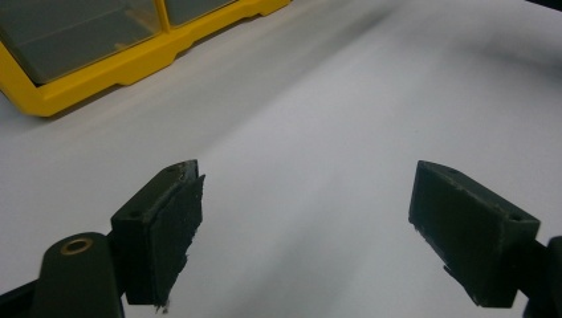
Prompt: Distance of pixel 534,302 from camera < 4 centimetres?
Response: no

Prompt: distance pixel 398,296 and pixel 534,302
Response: roughly 13.0 centimetres

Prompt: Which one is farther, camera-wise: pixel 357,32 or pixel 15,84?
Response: pixel 357,32

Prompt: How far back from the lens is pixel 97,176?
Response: roughly 21.0 centimetres

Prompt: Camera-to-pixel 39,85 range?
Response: roughly 22.1 centimetres

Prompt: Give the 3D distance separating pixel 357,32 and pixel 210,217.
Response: roughly 29.4 centimetres

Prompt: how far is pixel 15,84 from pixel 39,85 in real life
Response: roughly 2.3 centimetres

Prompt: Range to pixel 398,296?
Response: roughly 17.9 centimetres

